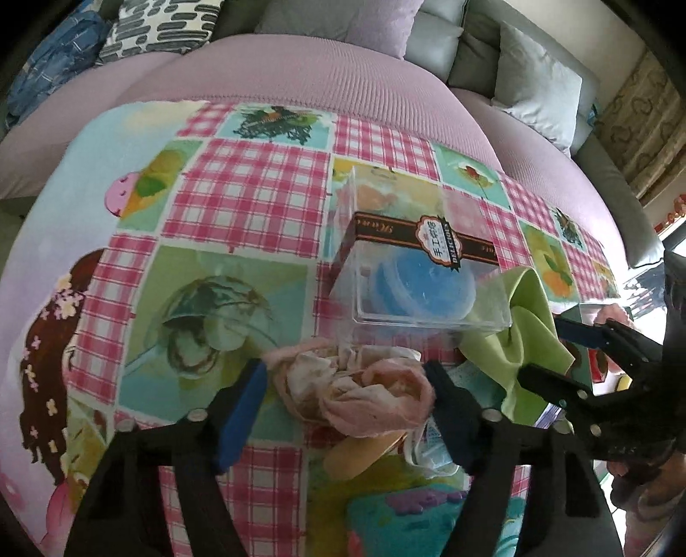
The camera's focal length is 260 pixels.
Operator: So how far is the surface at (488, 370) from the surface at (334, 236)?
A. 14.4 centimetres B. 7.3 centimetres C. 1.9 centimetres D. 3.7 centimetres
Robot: A. 14.4 centimetres
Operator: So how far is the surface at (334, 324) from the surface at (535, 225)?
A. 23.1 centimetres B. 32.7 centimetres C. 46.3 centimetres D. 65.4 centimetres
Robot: B. 32.7 centimetres
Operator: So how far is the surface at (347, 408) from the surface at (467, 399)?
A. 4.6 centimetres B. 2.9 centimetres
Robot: A. 4.6 centimetres
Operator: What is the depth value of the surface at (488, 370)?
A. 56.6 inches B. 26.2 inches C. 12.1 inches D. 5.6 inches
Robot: D. 5.6 inches
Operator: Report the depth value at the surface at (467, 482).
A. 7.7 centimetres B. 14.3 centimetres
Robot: B. 14.3 centimetres
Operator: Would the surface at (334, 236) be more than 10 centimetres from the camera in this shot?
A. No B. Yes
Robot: B. Yes
